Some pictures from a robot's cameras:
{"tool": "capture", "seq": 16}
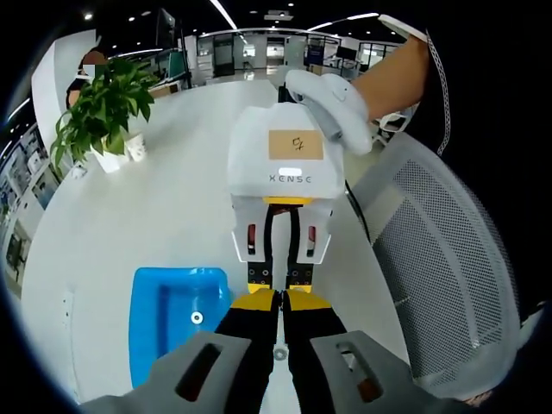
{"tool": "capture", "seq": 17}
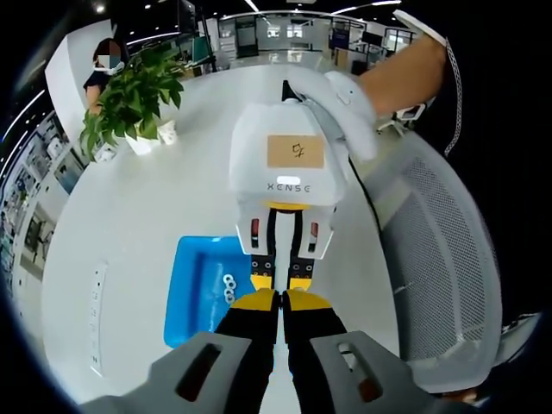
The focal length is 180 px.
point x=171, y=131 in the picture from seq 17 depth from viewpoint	45.8 cm
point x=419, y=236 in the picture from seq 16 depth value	21.9 cm
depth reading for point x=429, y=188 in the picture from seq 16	20.7 cm
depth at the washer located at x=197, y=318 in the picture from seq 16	17.6 cm
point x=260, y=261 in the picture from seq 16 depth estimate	15.4 cm
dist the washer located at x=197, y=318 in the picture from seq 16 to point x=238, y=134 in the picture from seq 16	20.8 cm
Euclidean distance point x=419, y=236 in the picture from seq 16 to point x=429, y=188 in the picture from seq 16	7.6 cm
